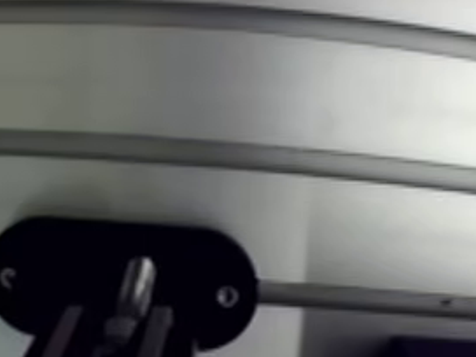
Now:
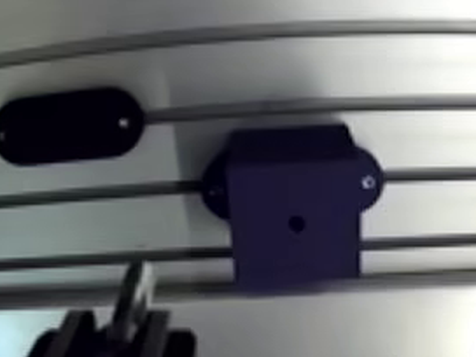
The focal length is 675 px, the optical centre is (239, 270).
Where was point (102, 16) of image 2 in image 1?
[215, 103]
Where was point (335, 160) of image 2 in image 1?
out of view
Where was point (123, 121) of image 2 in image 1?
[224, 294]
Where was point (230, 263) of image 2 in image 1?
out of view
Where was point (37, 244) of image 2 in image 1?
out of view
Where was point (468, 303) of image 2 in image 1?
out of view
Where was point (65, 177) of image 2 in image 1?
out of view
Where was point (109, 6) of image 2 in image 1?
[231, 87]
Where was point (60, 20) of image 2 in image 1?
[140, 94]
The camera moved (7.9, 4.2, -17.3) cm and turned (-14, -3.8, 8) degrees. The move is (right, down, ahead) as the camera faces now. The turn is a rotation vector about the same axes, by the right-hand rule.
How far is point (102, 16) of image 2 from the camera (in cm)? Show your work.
Same point in image 1: (215, 103)
Lens distortion: too large to triangulate
Depth by eye ≈ 39.0 cm
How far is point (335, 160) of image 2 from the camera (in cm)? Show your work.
Same point in image 1: out of view, so can't triangulate
Depth by eye ≈ 36.2 cm
